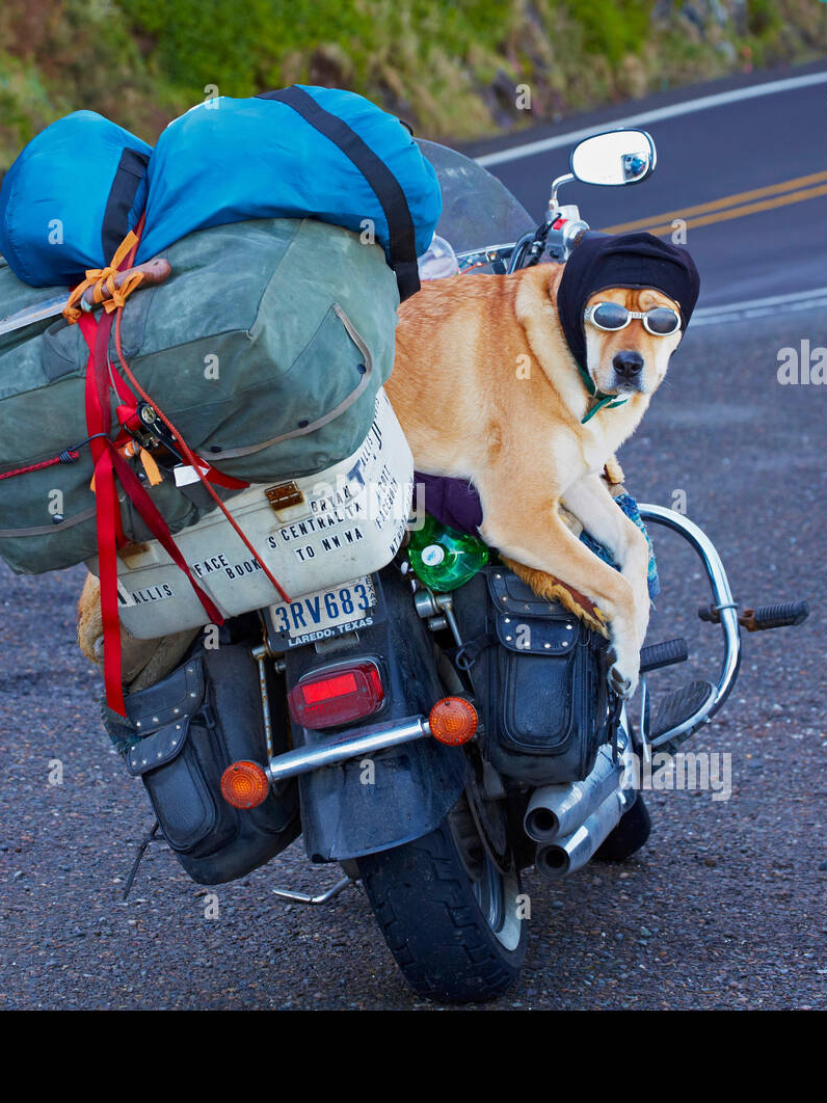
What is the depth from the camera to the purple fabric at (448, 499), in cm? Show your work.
Edge pixels: (415, 473), (478, 534)
Actual span across the line of sight ≈ 20.1 cm
Span in pixels = √((478 − 415)² + (534 − 473)²) = 88 px
Focal length ≈ 1540 px
Depth = focal length × actual span / span in pixels = 1540 × 20.1 / 88 = 351.8 cm
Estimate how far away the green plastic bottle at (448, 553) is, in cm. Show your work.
Edge pixels: (410, 530), (464, 584)
Actual span across the line of sight ≈ 17.2 cm
Span in pixels = √((464 − 410)² + (584 − 530)²) = 76 px
Depth = focal length × actual span / span in pixels = 1540 × 17.2 / 76 = 348.5 cm
